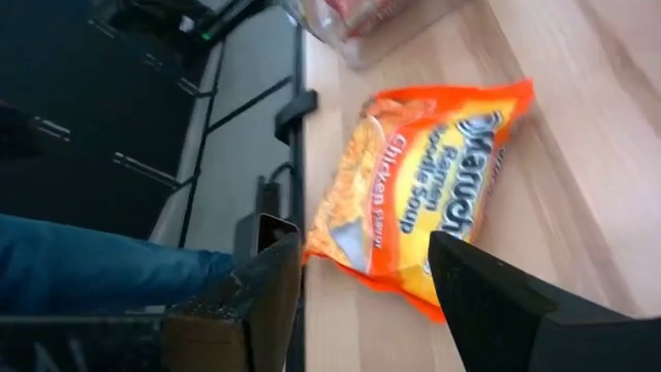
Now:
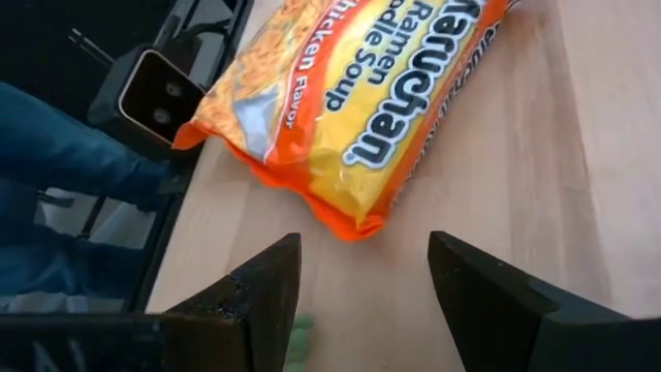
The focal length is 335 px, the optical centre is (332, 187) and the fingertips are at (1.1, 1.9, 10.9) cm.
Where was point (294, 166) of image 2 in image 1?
[390, 275]
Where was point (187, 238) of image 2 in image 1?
[320, 341]
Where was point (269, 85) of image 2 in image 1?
[353, 215]
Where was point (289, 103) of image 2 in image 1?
[374, 230]
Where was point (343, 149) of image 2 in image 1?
[421, 260]
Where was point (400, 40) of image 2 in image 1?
[441, 177]
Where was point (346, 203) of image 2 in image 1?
[432, 297]
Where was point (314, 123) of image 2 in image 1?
[396, 243]
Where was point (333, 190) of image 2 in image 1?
[421, 289]
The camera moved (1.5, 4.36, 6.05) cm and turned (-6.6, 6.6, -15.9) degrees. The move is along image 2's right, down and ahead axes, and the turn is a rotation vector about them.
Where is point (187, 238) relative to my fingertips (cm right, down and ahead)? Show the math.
Match in image 1: (320, 341)
Lens distortion: small
Without the rotation = (320, 341) rotated by (6.6, -6.6, 15.9) degrees = (247, 285)
Shift in x = 247 - 187 = 60 px
Pixels from centre = 247 - 332 = -85 px
Depth = (focal length * move right - pixels from centre * move ahead) / shift = (335 * 1.5 - (-85) * 6.05) / 60 = (502.5 - (-514.25)) / 60 = 1016.75 / 60 = 16.9 cm
Right of the camera = (x - centre x) * depth / focal length = (187 - 332) * 16.9 / 335 = -7.3 cm
Down from the camera = (y - centre y) * depth / focal length = (238 - 187) * 16.9 / 335 = 2.6 cm
From the fingertips = (right, down, depth) - fingertips = (-7.3, 2.6, 16.9) - (1.1, 1.9, 10.9) = (-8.4, 0.7, 6.0) cm
Would closing now pinch that exact spot? no
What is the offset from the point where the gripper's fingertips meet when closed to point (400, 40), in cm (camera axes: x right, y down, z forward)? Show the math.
Match in image 1: (441, 177)
Lens distortion: small
Without the rotation = (441, 177) rotated by (6.6, -6.6, 15.9) degrees = (404, 164)
Shift in y = 164 - 40 = 124 px
Pixels from centre = 164 - 187 = -23 px
Depth = (focal length * move down - pixels from centre * move ahead) / shift = (335 * 4.36 - (-23) * 6.05) / 124 = (1460.6 - (-139.15)) / 124 = 1599.75 / 124 = 12.9 cm
Right of the camera = (x - centre x) * depth / focal length = (400 - 332) * 12.9 / 335 = 2.6 cm
Down from the camera = (y - centre y) * depth / focal length = (40 - 187) * 12.9 / 335 = -5.7 cm
From the fingertips = (right, down, depth) - fingertips = (2.6, -5.7, 12.9) - (1.1, 1.9, 10.9) = (1.5, -7.6, 2.0) cm
Would closing now pinch that exact spot? no
